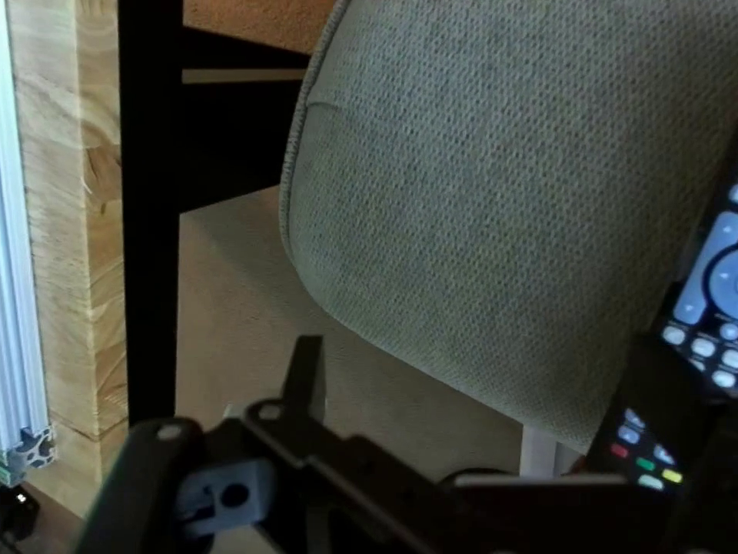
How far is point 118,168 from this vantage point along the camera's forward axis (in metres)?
0.362

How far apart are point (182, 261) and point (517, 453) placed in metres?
0.896

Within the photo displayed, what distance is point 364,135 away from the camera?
274 millimetres

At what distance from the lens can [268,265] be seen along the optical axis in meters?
1.274

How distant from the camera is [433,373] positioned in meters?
0.325

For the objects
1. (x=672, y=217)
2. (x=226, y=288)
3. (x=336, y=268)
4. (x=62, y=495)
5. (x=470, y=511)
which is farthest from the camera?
(x=226, y=288)

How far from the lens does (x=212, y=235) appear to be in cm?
133.0

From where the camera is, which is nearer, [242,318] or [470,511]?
[470,511]

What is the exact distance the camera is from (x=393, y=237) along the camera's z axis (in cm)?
27.8

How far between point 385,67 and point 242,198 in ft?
3.359

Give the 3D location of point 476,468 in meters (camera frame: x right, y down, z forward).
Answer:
(0.225, 0.402, 1.177)

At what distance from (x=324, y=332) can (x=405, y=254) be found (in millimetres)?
999

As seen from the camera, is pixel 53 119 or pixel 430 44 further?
pixel 53 119

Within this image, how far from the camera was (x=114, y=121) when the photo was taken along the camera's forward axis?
0.347 m

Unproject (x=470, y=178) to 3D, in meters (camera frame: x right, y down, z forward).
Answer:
(0.046, -0.044, 0.252)

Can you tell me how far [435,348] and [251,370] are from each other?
1183 mm

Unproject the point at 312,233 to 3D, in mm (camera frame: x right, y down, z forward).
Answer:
(-31, -24, 312)

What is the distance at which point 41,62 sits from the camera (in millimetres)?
323

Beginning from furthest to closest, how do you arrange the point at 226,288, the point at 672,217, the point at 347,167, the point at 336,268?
the point at 226,288, the point at 336,268, the point at 347,167, the point at 672,217

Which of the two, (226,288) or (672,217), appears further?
(226,288)

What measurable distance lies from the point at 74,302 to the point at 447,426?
921 mm

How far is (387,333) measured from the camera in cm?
31.6

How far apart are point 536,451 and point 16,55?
928mm
